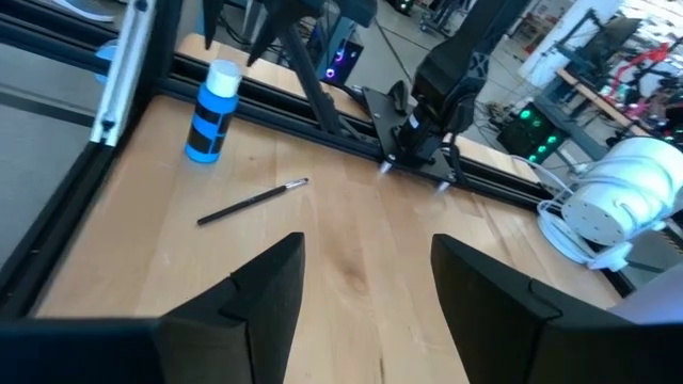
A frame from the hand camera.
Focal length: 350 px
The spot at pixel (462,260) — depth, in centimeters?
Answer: 8.5 centimeters
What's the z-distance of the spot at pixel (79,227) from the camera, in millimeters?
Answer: 250 millimeters
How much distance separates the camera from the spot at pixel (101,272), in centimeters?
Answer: 23.4 centimeters
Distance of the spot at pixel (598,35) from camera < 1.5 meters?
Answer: nope
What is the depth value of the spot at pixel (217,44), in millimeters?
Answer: 538 millimeters
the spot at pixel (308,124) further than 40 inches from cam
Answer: nope
